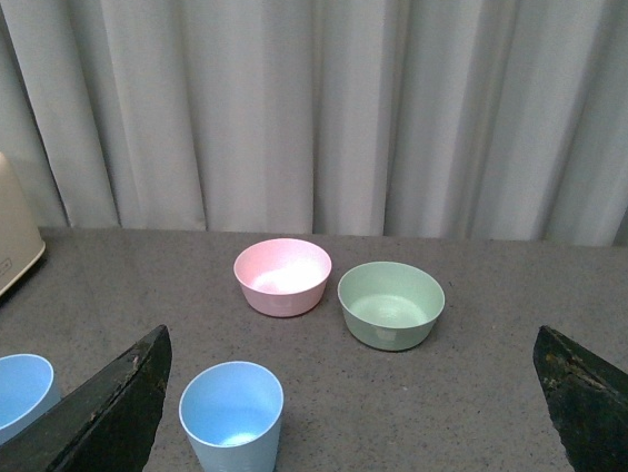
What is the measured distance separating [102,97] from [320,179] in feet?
1.092

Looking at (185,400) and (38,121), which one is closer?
(185,400)

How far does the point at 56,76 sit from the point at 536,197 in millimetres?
694

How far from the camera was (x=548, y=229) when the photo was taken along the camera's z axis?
72.5cm

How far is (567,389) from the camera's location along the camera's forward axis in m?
0.088

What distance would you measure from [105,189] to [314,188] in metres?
0.325

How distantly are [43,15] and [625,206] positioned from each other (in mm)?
833

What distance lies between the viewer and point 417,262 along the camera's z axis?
25.14 inches

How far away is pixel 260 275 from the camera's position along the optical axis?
1.924 ft

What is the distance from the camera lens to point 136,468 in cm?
8.3

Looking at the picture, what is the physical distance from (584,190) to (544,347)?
698 mm

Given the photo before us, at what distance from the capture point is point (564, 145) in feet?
2.052

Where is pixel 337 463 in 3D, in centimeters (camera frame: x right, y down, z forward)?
(1.9, 19.1, 36.9)

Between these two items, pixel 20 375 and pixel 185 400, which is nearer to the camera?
pixel 185 400

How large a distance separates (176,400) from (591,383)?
0.412 meters

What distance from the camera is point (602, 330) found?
51.5cm

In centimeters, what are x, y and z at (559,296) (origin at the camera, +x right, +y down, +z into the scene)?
(31.5, 7.8, 56.8)

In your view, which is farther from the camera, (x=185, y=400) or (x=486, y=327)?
(x=486, y=327)

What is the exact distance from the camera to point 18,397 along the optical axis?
362 mm

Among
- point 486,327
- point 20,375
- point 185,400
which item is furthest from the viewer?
point 486,327

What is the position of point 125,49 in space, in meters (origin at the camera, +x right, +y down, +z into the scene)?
(-0.236, -0.233, 0.547)

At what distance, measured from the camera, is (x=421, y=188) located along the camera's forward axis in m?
0.692

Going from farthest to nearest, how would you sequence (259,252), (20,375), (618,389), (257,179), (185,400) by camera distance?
(257,179)
(259,252)
(20,375)
(185,400)
(618,389)
